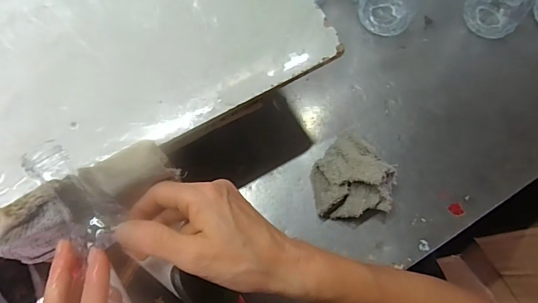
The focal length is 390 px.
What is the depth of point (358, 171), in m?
0.388
